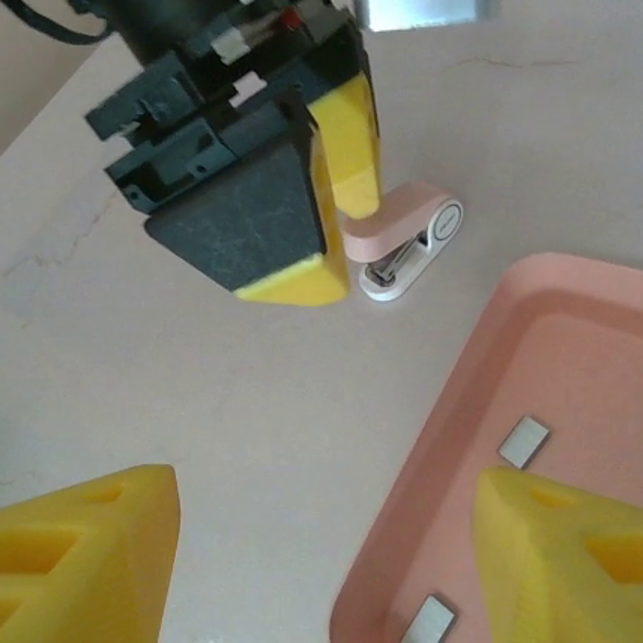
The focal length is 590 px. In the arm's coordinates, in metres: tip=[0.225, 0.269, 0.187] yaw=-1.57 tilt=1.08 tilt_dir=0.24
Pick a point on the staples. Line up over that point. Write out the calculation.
Staples: at (523, 442)
Where the gripper would land: (499, 590)
Gap right in the image ≈ 0.019 m
Gap up in the image ≈ 0.055 m
Image right, in the arm's axes = (cos(yaw), sin(yaw)) = (cos(-1.57), sin(-1.57)) = (0.001, -1.000)
Image up, in the arm's axes = (-sin(yaw), cos(yaw)) = (1.000, 0.001)
Move = gap right * image right + gap up * image up = 0.019 * (0.001, -1.000) + 0.055 * (1.000, 0.001) = (0.055, -0.019) m
Goal = tip + move = (0.225, 0.269) + (0.055, -0.019) = (0.280, 0.250) m
Length of the move = sqrt(0.055^2 + (-0.019)^2) = 0.058 m
Lined up before moving (within 0.02 m)? 0.058 >= 0.02, so no
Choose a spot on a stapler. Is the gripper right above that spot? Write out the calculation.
Stapler: at (406, 241)
Where the gripper would land: (499, 590)
Gap right in the image ≈ -0.021 m
Gap up in the image ≈ 0.161 m
Image right, in the arm's axes = (cos(yaw), sin(yaw)) = (cos(-1.57), sin(-1.57)) = (0.001, -1.000)
Image up, in the arm's axes = (-sin(yaw), cos(yaw)) = (1.000, 0.001)
Move = gap right * image right + gap up * image up = -0.021 * (0.001, -1.000) + 0.161 * (1.000, 0.001) = (0.161, 0.021) m
Goal = tip + move = (0.225, 0.269) + (0.161, 0.021) = (0.386, 0.290) m
Length of the move = sqrt(0.161^2 + 0.021^2) = 0.162 m
Lined up (within 0.02 m)? 0.162 >= 0.02, so no
